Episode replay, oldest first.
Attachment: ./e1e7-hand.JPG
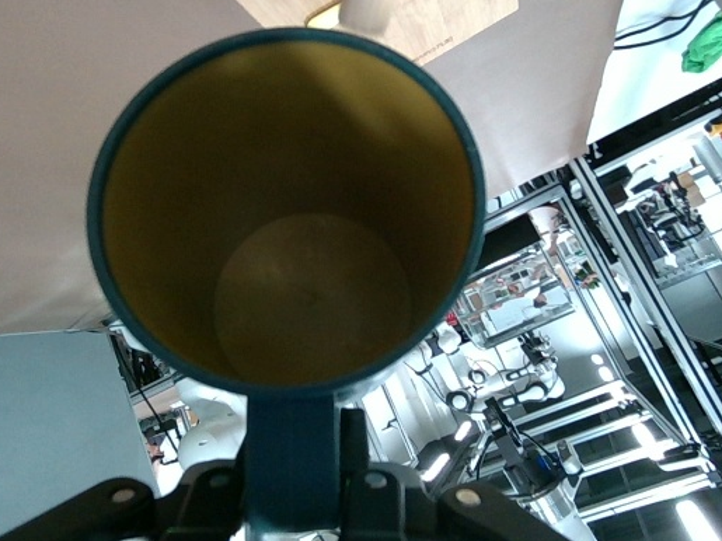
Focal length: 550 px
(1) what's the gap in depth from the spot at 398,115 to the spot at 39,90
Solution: 32.7cm
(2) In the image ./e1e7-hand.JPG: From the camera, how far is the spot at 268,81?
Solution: 12.5cm
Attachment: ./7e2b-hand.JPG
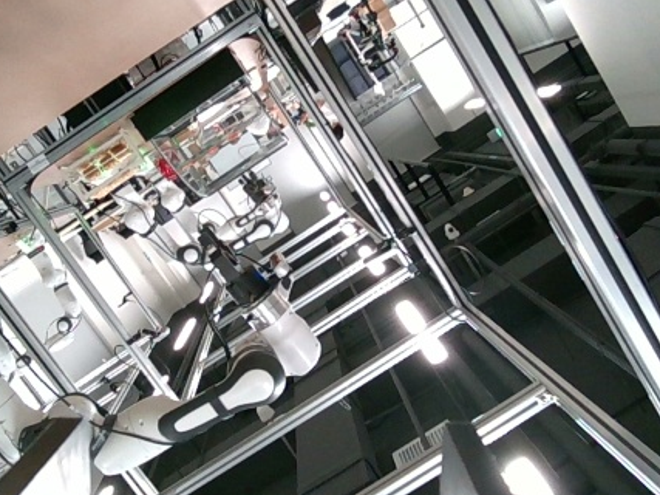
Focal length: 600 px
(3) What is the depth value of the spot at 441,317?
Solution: 183.4cm
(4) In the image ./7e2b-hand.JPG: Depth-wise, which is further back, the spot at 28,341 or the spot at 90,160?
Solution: the spot at 90,160
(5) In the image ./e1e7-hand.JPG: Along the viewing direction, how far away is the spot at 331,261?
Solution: 18.7cm
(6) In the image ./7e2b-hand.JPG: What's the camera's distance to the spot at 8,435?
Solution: 110.2cm
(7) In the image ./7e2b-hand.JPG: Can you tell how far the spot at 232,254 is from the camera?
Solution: 119.1cm
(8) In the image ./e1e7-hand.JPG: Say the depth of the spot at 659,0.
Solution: 82.5cm
